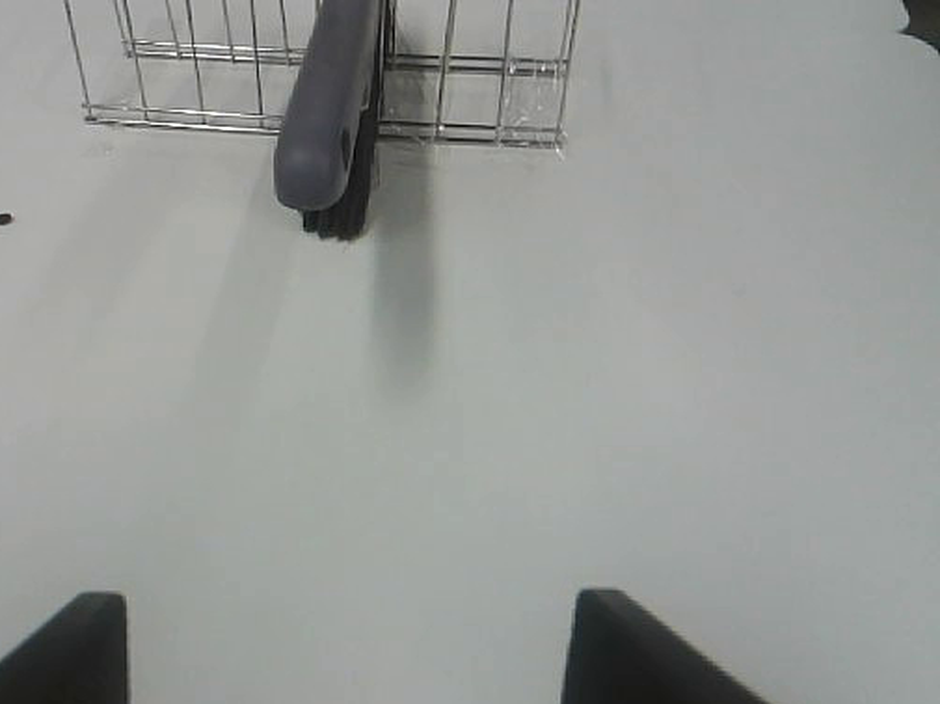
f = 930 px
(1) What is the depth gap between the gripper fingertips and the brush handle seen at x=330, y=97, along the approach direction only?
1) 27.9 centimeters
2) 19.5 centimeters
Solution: 1)
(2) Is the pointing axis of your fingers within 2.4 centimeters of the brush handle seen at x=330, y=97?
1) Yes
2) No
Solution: 2)
